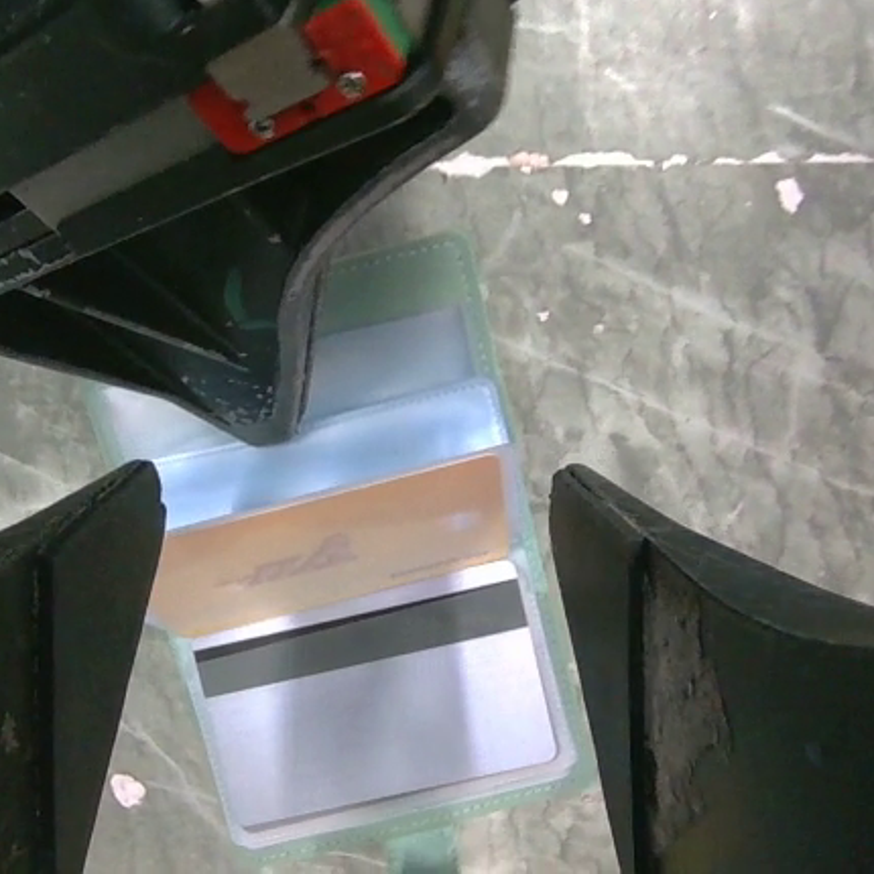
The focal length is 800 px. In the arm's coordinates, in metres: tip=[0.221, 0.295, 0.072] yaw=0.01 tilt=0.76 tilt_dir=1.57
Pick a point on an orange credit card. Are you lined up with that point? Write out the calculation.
Orange credit card: at (340, 547)
Where the gripper would land, going straight down: (371, 428)
Offset right in the image ≈ -0.007 m
Offset up in the image ≈ -0.029 m
Image right, in the arm's axes = (cos(yaw), sin(yaw)) = (cos(0.01), sin(0.01)) = (1.000, 0.010)
Image up, in the arm's axes = (-sin(yaw), cos(yaw)) = (-0.010, 1.000)
Move = offset right × image right + offset up × image up = -0.007 × (1.000, 0.010) + (-0.029) × (-0.010, 1.000) = (-0.007, -0.029) m
Goal = tip + move = (0.221, 0.295) + (-0.007, -0.029) = (0.214, 0.266) m
Length of the move = √((-0.007)² + (-0.029)²) = 0.030 m
Lined up (within 0.02 m)? 0.030 ≥ 0.02, so no
